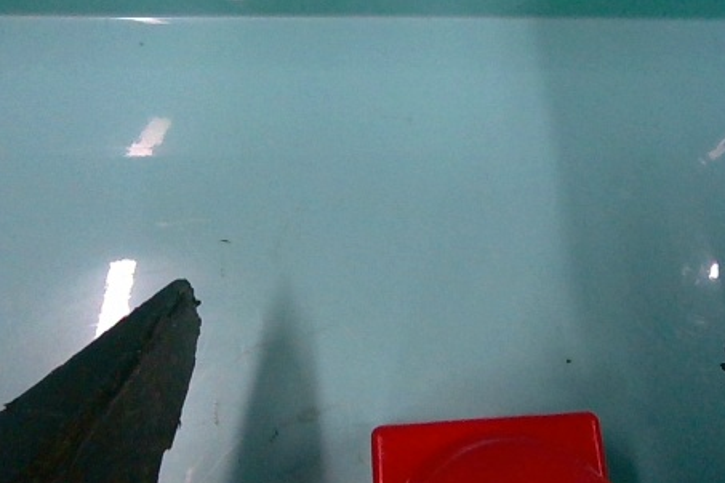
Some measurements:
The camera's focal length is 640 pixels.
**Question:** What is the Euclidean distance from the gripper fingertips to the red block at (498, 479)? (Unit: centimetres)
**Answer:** It's 3.2 cm.

